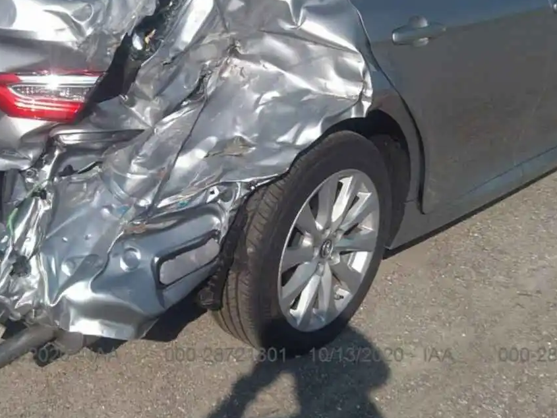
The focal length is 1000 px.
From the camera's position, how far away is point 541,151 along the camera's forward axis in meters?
4.45

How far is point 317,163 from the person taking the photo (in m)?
3.15

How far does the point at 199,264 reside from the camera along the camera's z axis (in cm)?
290

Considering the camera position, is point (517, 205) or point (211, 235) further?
point (517, 205)

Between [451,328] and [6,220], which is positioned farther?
[451,328]

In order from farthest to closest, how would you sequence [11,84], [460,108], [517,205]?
[517,205] > [460,108] > [11,84]

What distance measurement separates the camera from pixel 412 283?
414 centimetres

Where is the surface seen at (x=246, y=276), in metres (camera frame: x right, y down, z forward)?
(-0.10, 0.21, 3.11)

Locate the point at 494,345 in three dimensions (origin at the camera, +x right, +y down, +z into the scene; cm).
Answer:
(77, 48, 378)

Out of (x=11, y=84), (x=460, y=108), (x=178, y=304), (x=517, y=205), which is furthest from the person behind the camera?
(x=517, y=205)

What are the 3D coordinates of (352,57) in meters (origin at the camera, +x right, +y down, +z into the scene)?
(0.23, -0.47, 3.13)

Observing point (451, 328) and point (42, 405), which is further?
point (451, 328)

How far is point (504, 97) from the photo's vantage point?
3976 millimetres

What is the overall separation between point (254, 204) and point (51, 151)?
674mm

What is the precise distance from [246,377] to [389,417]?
48 centimetres

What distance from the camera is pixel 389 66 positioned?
3.29 metres

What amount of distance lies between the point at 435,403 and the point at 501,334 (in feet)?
1.80

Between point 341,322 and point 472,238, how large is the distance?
1.14 metres

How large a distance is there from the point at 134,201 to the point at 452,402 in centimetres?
135

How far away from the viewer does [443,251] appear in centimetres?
442

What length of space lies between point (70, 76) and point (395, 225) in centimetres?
155

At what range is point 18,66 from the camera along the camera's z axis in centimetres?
262

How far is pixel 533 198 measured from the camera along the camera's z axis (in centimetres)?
501
